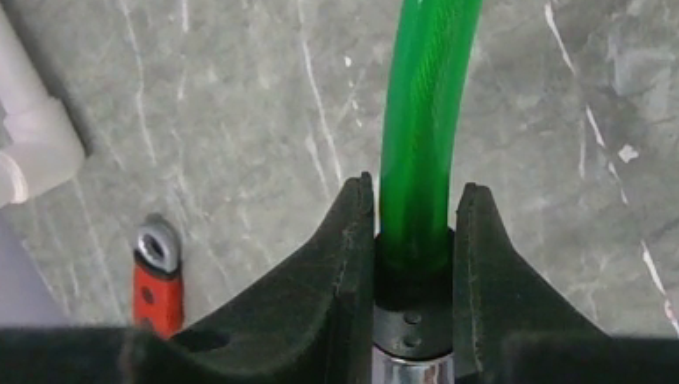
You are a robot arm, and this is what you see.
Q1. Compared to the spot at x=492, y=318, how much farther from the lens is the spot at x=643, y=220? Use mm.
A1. by 198 mm

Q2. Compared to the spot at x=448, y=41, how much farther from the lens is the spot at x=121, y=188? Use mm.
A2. by 389 mm

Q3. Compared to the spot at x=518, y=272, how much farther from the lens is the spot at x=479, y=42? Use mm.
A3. by 191 mm

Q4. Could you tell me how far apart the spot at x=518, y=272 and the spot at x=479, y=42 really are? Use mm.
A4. Estimated: 205 mm.

